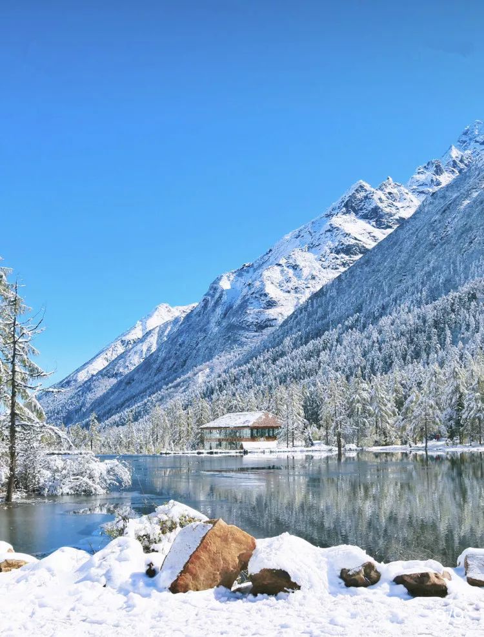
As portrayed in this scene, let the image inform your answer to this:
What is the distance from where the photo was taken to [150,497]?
3244 centimetres

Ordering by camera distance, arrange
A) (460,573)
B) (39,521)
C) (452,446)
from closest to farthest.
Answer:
(460,573) < (39,521) < (452,446)

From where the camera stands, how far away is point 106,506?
2659 centimetres

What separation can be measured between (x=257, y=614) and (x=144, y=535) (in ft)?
16.5

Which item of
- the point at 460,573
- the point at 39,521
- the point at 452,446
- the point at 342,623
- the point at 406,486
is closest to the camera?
the point at 342,623

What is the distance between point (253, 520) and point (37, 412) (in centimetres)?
1391

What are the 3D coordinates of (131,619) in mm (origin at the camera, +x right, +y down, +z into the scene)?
(-1824, 4987, 8797)

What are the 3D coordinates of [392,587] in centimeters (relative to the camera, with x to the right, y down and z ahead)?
(279, 500, 986)

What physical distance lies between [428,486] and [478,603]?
90.7 ft

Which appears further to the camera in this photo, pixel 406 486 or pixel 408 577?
pixel 406 486

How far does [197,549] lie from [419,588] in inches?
165

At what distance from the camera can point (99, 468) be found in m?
31.6

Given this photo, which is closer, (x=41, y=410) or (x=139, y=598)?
(x=139, y=598)

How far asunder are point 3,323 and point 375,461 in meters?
45.5

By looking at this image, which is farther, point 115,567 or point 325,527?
point 325,527

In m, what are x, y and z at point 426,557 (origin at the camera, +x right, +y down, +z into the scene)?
(5.73, 7.40, 16.44)

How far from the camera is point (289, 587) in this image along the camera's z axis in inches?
390

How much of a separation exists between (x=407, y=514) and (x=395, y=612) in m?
17.1

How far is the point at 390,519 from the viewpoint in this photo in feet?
76.0

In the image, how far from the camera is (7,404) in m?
25.5

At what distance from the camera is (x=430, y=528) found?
21.2 meters

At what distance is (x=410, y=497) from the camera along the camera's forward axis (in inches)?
1174

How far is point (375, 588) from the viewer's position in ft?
32.4
